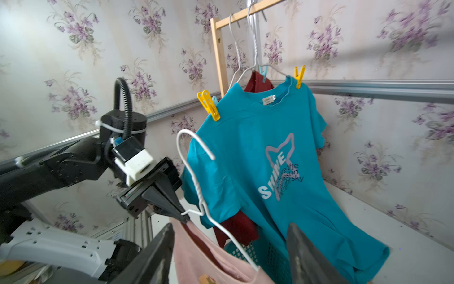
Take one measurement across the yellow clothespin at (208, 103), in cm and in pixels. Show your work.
Actual size ≈ 5.8 cm
Opposite edges: (201, 92), (218, 120)
Size in pixels = √((218 - 201)² + (120 - 92)²) = 33 px
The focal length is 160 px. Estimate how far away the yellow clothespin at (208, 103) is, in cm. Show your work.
Depth = focal length × actual size / size in pixels = 160 × 5.8 / 33 = 28.1 cm
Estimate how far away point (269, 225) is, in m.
0.380
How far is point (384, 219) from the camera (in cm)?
50.5
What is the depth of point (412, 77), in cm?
40.2
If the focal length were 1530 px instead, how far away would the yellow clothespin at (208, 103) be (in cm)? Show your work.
Depth = focal length × actual size / size in pixels = 1530 × 5.8 / 33 = 268.9 cm
